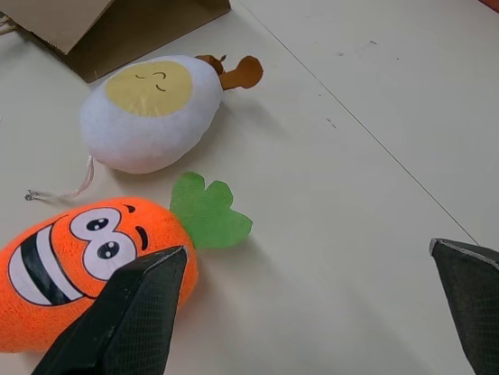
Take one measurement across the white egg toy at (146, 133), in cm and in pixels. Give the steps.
True size ≈ 6.2 cm
Edges: (99, 85), (174, 162)
Size in pixels = √((174 - 99)² + (162 - 85)²) = 107 px
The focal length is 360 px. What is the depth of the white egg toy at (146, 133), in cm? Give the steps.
Depth = focal length × true size / size in pixels = 360 × 6.2 / 107 = 20.9 cm
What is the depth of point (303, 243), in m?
0.22
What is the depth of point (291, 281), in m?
0.20
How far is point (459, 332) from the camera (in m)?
0.09
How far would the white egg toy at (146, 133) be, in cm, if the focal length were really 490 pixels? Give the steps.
Depth = focal length × true size / size in pixels = 490 × 6.2 / 107 = 28.4 cm
